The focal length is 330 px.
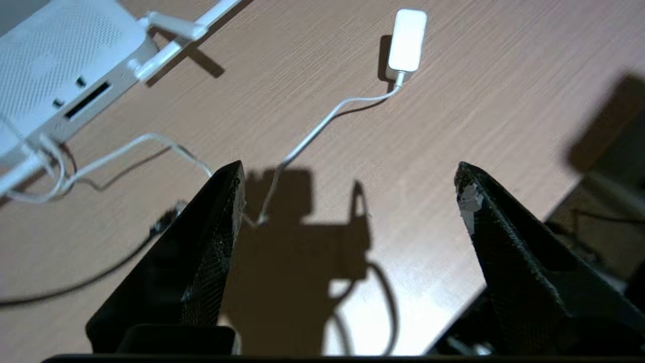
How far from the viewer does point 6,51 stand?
335 millimetres

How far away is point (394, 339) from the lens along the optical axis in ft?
0.90

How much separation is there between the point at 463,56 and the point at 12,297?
1.642 feet

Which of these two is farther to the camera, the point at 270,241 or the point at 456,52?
the point at 456,52

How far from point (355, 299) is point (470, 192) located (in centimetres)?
20.1

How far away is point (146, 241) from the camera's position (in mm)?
305

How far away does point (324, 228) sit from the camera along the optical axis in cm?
30.0

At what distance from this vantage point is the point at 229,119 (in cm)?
33.6

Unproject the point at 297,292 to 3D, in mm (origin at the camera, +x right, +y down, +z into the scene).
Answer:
(-23, 94, 287)

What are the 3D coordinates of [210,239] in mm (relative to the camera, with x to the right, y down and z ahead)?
(-29, 14, 83)

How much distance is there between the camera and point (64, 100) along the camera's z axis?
30.9 cm

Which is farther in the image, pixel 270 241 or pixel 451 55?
pixel 451 55

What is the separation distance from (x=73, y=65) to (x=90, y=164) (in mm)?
98

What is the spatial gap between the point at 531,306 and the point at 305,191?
0.24 metres

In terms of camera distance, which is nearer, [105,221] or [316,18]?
[105,221]

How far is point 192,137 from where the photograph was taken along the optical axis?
0.33 m

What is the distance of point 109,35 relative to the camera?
32.8 centimetres

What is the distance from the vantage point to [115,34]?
1.074 feet

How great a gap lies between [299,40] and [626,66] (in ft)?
1.10

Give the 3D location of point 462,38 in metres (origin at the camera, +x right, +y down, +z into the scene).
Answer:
(0.150, -0.159, 0.349)

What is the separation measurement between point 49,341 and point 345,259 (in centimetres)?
27.2
